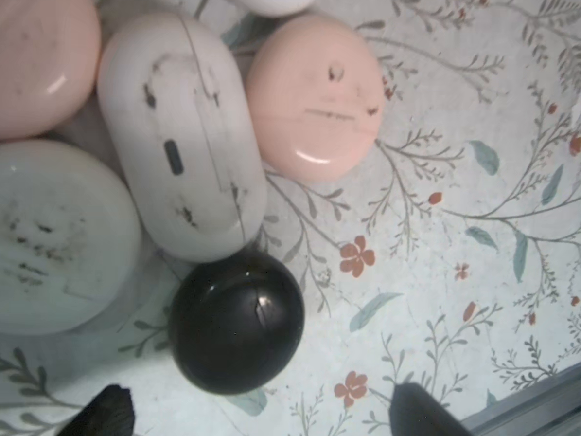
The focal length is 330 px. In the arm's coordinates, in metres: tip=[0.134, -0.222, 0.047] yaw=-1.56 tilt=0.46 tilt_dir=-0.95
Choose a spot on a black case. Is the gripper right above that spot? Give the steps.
Black case: pixel (236, 322)
Spot straight below the gripper: (238, 364)
Error right in the image ≈ -0.001 m
Error up in the image ≈ 0.015 m
Image right, in the arm's axes = (cos(yaw), sin(yaw)) = (cos(-1.56), sin(-1.56)) = (0.011, -1.000)
Image up, in the arm's axes = (-sin(yaw), cos(yaw)) = (1.000, 0.011)
Move = error right × image right + error up × image up = -0.001 × (0.011, -1.000) + 0.015 × (1.000, 0.011) = (0.015, 0.001) m
New position = tip + move = (0.134, -0.222) + (0.015, 0.001) = (0.149, -0.221) m
Length of the move = √(0.015² + 0.001²) = 0.015 m
Lined up (within 0.02 m)? 0.015 < 0.02, so yes
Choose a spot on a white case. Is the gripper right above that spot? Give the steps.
White case: pixel (180, 136)
Spot straight below the gripper: (238, 364)
Error right in the image ≈ -0.016 m
Error up in the image ≈ 0.070 m
Image right, in the arm's axes = (cos(yaw), sin(yaw)) = (cos(-1.56), sin(-1.56)) = (0.011, -1.000)
Image up, in the arm's axes = (-sin(yaw), cos(yaw)) = (1.000, 0.011)
Move = error right × image right + error up × image up = -0.016 × (0.011, -1.000) + 0.070 × (1.000, 0.011) = (0.070, 0.017) m
New position = tip + move = (0.134, -0.222) + (0.070, 0.017) = (0.204, -0.205) m
Length of the move = √(0.070² + 0.017²) = 0.072 m
Lined up (within 0.02 m)? 0.072 ≥ 0.02, so no
